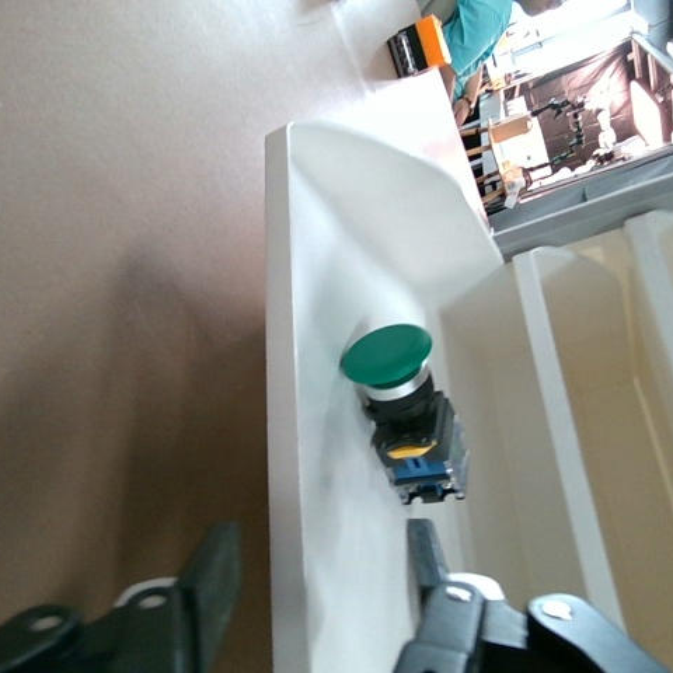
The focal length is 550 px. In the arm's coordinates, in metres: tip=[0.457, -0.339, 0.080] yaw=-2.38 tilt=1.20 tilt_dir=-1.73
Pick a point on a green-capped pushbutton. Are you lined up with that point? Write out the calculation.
Green-capped pushbutton: at (389, 356)
Going straight down, the gripper lands at: (113, 568)
Error right in the image ≈ 0.036 m
Error up in the image ≈ 0.080 m
Image right, in the arm's axes = (cos(yaw), sin(yaw)) = (cos(-2.38), sin(-2.38)) = (-0.724, -0.690)
Image up, in the arm's axes = (-sin(yaw), cos(yaw)) = (0.690, -0.724)
Move = error right × image right + error up × image up = 0.036 × (-0.724, -0.690) + 0.080 × (0.690, -0.724) = (0.029, -0.083) m
New position = tip + move = (0.457, -0.339) + (0.029, -0.083) = (0.486, -0.422) m
Distance to move = √(0.029² + (-0.083)²) = 0.088 m
Lined up (within 0.02 m)? 0.088 ≥ 0.02, so no
